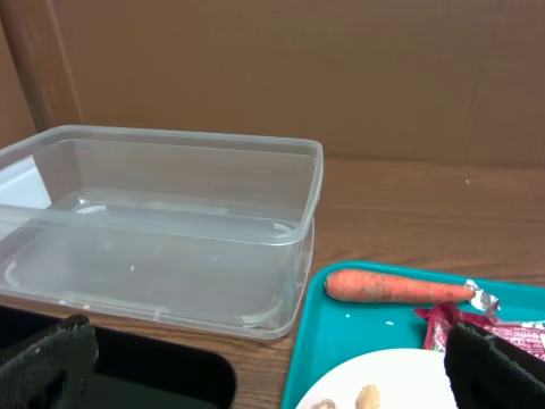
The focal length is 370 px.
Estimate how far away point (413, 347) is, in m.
0.285
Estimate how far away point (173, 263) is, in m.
0.281
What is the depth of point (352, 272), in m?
0.324
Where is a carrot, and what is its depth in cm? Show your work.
Position in the image: (396, 288)
Edge pixels: (325, 284), (474, 292)
Apparent size = sqrt((474 - 325)^2 + (292 - 284)^2) = 149 px
Physical size: about 13.1 cm
Depth = focal length * physical size / apparent size = 370 * 13.1 / 149 = 32.5 cm
